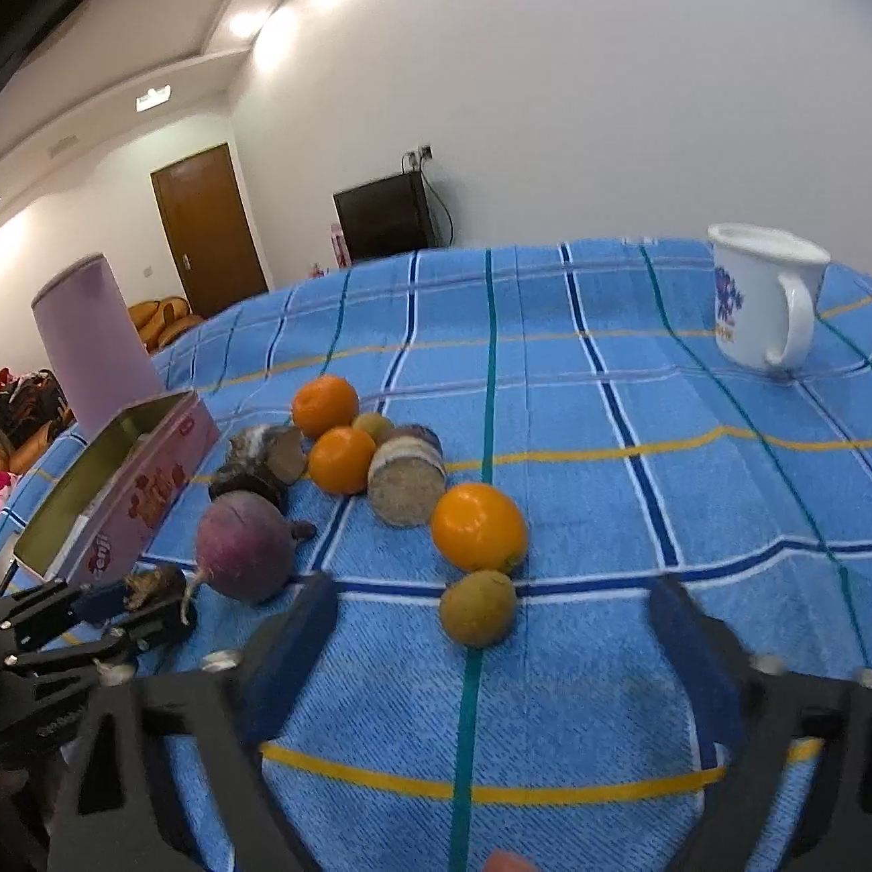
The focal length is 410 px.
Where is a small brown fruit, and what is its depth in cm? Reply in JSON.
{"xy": [477, 610], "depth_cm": 13.2}
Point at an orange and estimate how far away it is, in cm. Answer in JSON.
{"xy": [477, 528], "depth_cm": 15.3}
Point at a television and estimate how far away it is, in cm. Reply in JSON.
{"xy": [384, 216], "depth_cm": 169.0}
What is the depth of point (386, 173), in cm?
169.9
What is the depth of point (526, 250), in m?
0.369
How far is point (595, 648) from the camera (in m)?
0.132
